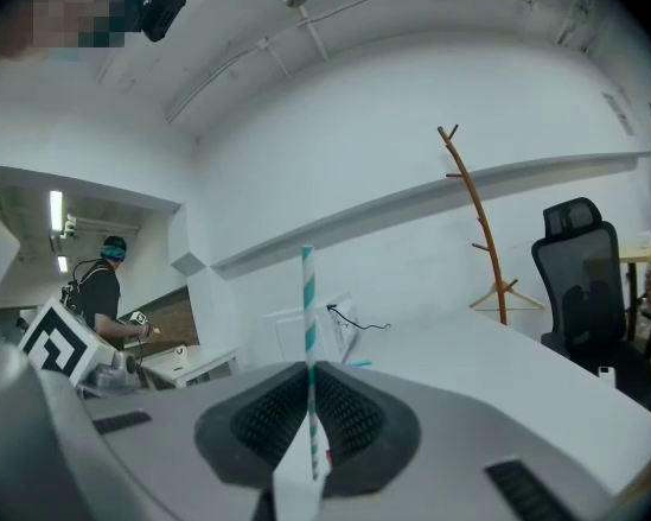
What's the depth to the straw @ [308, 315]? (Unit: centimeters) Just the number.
10
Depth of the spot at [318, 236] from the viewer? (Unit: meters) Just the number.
1.28
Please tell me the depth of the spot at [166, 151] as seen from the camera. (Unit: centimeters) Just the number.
127
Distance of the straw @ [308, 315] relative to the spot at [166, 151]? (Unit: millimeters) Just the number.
2291
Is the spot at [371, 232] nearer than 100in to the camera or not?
Yes.
